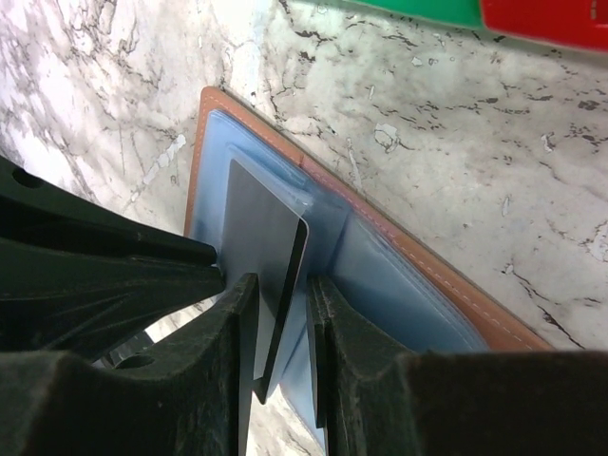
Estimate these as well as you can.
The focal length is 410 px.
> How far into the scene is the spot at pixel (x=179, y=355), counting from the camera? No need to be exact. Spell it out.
eight centimetres
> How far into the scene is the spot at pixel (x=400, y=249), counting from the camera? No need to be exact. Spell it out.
twelve centimetres
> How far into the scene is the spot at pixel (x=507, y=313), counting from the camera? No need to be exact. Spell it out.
eleven centimetres
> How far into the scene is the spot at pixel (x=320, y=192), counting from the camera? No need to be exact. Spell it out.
fourteen centimetres
